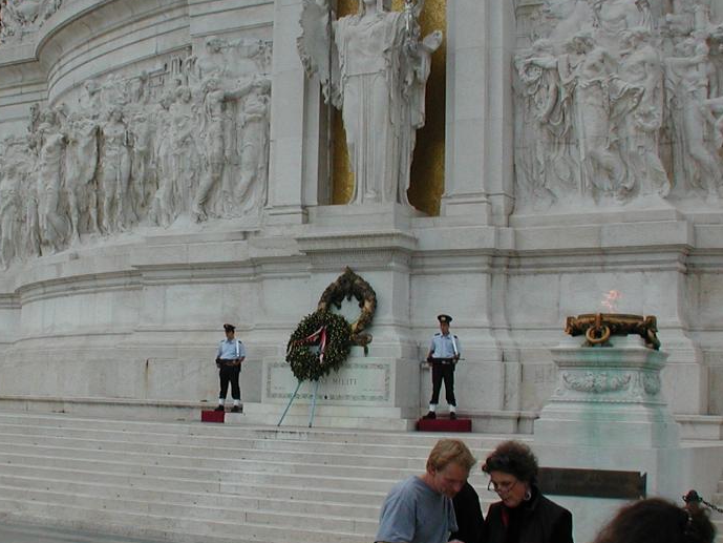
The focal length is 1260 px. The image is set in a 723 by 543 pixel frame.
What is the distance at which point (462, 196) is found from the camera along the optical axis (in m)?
21.2

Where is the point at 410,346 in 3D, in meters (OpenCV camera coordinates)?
(0.78, 1.19, 20.29)

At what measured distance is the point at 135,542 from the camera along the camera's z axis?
1512 cm

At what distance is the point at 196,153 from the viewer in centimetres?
2451

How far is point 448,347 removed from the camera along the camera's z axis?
62.6ft

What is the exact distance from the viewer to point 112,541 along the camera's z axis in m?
15.1

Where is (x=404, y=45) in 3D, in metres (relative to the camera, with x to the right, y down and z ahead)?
(0.72, -3.83, 21.45)

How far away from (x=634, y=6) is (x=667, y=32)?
0.71 metres

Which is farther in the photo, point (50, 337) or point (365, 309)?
point (50, 337)

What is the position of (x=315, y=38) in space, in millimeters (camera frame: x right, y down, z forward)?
(-824, -4146, 22351)

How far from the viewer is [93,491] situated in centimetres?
1744

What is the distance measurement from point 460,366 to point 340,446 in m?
3.35

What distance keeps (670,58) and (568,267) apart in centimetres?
379

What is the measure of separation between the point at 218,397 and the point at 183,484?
4.84 metres

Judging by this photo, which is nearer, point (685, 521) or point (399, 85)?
point (685, 521)

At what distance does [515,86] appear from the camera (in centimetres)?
2160

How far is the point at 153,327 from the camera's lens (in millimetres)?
24031

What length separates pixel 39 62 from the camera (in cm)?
3220

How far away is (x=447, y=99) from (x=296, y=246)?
3603mm

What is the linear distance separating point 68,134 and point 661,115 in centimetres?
1348

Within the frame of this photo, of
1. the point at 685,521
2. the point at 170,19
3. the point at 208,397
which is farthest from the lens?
the point at 170,19

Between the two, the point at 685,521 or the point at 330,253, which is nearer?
the point at 685,521

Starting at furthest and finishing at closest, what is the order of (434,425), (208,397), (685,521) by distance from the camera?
1. (208,397)
2. (434,425)
3. (685,521)
